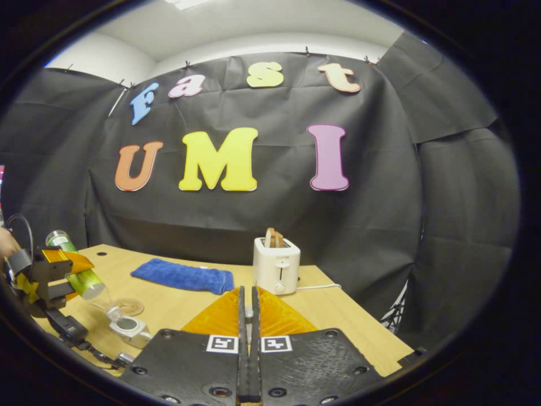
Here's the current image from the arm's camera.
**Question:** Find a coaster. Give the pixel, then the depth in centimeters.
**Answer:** (130, 307), 28.3 cm

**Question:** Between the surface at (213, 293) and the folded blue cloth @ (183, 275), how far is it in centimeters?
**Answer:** 14.9

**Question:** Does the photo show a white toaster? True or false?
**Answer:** True

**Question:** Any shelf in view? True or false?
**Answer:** False

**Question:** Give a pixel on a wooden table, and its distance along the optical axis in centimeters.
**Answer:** (338, 316), 33.9 cm

